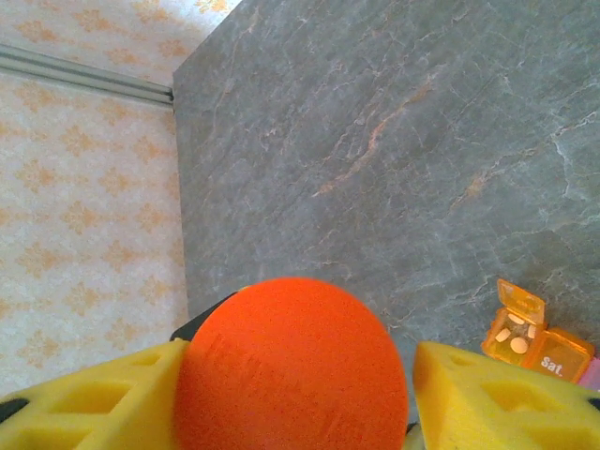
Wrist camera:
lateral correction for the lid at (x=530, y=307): right
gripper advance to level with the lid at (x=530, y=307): 0.114 m
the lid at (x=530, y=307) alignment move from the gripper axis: right by 0.142 m, down by 0.076 m
